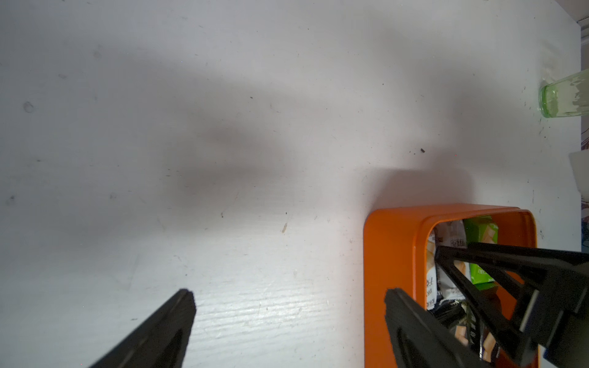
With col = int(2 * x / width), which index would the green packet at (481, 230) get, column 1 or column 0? Column 1
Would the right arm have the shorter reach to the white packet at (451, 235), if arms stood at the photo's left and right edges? Yes
